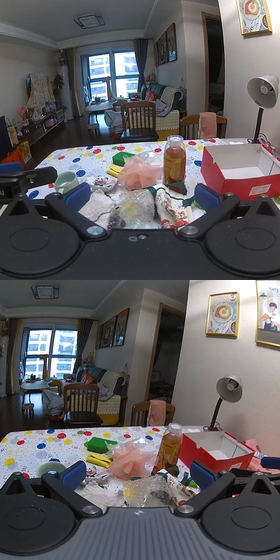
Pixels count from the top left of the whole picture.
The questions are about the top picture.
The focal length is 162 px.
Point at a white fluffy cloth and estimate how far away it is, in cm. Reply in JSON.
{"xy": [98, 206], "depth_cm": 42.1}
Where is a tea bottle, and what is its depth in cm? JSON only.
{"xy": [175, 161], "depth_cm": 42.6}
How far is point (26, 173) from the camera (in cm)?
13.0
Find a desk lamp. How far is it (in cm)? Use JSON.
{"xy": [263, 95], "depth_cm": 48.9}
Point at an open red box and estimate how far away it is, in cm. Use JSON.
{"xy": [243, 172], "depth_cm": 54.2}
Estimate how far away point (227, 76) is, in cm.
110.8
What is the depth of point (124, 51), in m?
4.32
